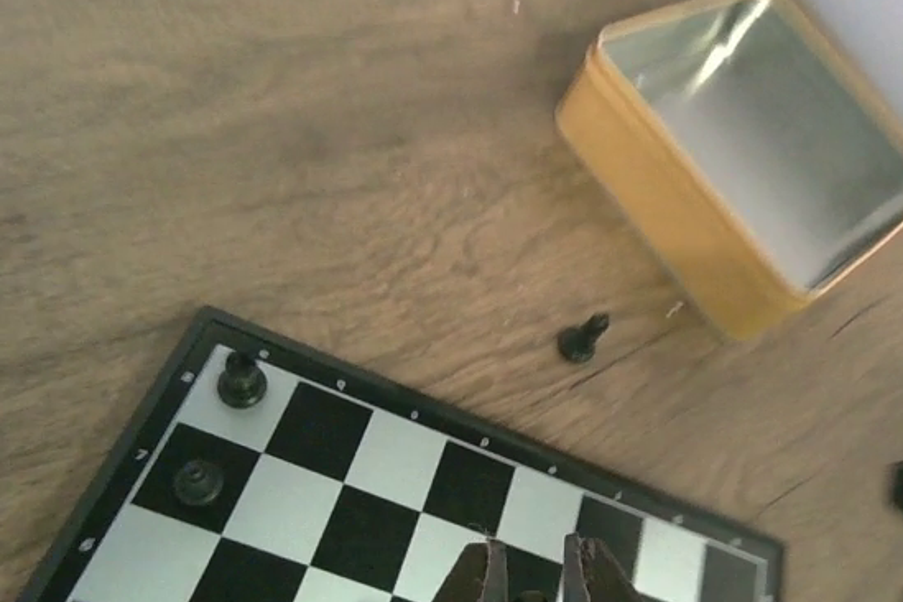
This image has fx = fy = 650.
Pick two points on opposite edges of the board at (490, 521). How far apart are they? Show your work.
True size: about 26.5 cm
Endpoints: (68, 521), (734, 521)
Size in the image = 734 - 68 = 666 px
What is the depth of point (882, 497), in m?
0.365
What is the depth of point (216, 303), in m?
0.269
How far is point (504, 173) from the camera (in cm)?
35.7
